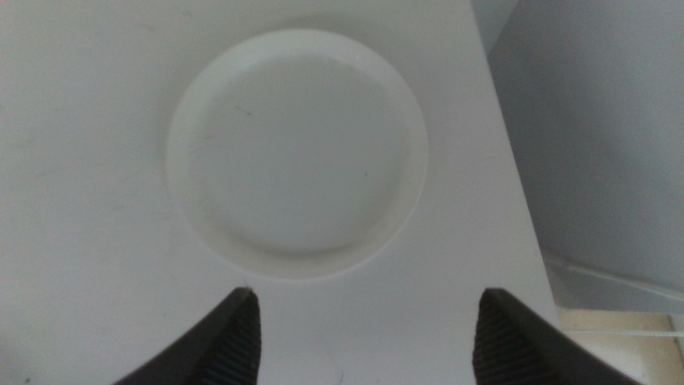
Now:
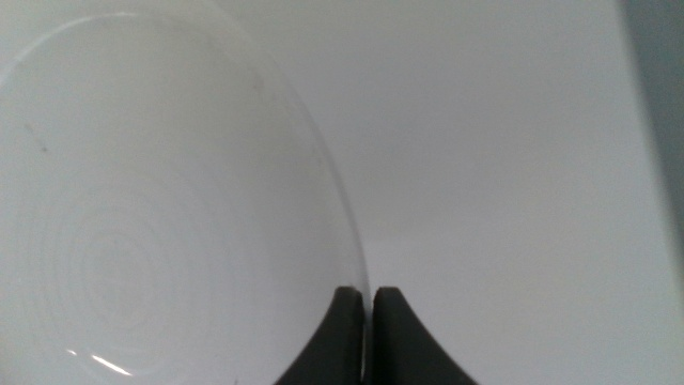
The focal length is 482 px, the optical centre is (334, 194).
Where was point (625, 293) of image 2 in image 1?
[478, 194]
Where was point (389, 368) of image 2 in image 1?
on the gripper
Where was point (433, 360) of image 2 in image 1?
on the gripper
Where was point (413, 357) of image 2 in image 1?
on the gripper
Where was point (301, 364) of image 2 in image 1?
on the gripper
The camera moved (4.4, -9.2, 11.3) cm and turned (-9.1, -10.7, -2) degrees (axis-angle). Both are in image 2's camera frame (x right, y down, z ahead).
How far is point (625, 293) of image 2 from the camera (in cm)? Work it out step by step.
In image 1: (478, 194)
Lens distortion: small
Without the rotation = (478, 194) rotated by (9.1, 10.7, 2) degrees = (587, 121)
Disparity in y = 121 − 293 = -172 px
Pixels from centre = 121 − 194 = -73 px
Depth = (focal length × move down − pixels from centre × move ahead) / disparity = (482 × (-9.2) − (-73) × 11.3) / (-172) = (-4434.4 − (-824.9)) / (-172) = -3609.5 / (-172) = 21.0 cm
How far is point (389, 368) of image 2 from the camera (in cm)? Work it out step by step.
In image 1: it moves with the camera, so can't triangulate
Estimated depth ≈ 8.9 cm
